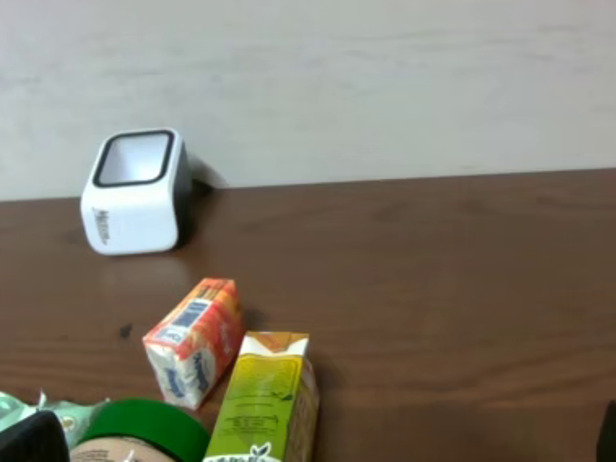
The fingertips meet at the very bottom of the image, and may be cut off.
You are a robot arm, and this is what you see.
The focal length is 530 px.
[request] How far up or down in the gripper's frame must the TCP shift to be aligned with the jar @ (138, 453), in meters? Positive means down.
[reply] 0.096
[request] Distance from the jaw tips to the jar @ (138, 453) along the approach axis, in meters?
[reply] 0.098
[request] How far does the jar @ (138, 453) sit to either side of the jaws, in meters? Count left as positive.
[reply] 0.079
